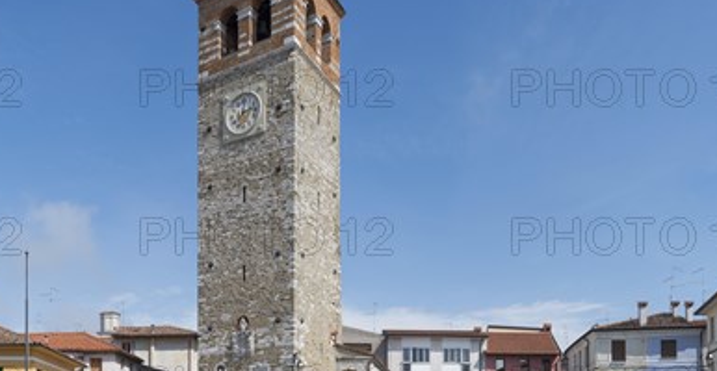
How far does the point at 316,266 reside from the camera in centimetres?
4608

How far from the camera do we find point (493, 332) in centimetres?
7072

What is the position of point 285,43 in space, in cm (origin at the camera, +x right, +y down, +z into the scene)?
(-340, -657, 4536)

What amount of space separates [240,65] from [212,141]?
3.89 m

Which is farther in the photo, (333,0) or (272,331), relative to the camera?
(333,0)

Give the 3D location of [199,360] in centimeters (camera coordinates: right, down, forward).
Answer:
(-732, 809, 4482)

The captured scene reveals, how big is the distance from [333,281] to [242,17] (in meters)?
13.6

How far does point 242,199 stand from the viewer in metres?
45.4

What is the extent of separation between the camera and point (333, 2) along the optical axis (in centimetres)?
5106

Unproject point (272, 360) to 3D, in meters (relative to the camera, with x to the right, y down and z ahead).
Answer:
(-3.81, 7.73, 42.93)

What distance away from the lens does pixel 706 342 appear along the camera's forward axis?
5312 centimetres

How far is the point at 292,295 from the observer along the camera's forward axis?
141 ft

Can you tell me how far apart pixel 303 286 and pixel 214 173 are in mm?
7282

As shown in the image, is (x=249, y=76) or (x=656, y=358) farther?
(x=656, y=358)

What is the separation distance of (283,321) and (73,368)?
11376 mm

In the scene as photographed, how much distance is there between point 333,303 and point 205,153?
9.66 metres

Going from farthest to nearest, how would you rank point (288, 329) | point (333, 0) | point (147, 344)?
point (147, 344) → point (333, 0) → point (288, 329)

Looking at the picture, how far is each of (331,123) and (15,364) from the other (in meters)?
19.3

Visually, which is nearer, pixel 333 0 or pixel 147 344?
pixel 333 0

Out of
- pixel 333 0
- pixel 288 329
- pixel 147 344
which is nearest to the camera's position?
pixel 288 329

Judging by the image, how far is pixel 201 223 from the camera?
1822 inches

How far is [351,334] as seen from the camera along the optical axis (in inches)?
2909

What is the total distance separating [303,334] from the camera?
4335 centimetres
